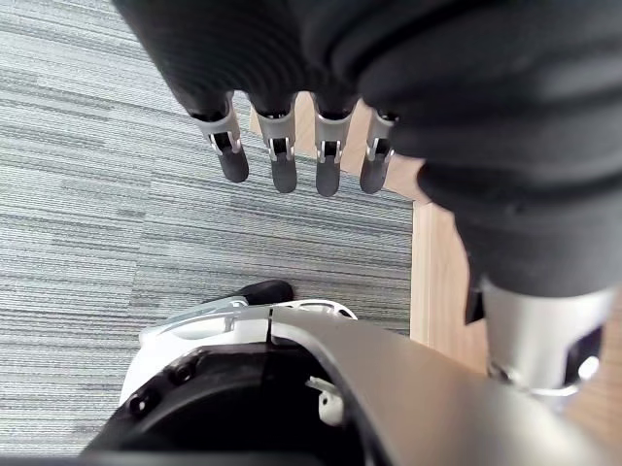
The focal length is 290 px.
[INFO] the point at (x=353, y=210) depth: 69.3 cm.
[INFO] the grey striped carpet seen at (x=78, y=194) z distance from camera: 53.9 cm.
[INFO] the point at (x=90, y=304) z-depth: 51.9 cm.
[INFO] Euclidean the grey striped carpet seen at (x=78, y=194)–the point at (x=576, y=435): 70.2 cm.
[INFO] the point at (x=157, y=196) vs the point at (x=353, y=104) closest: The point at (x=353, y=104).
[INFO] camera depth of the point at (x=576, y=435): 5.8 cm.
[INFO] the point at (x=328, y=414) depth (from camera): 7.9 cm.
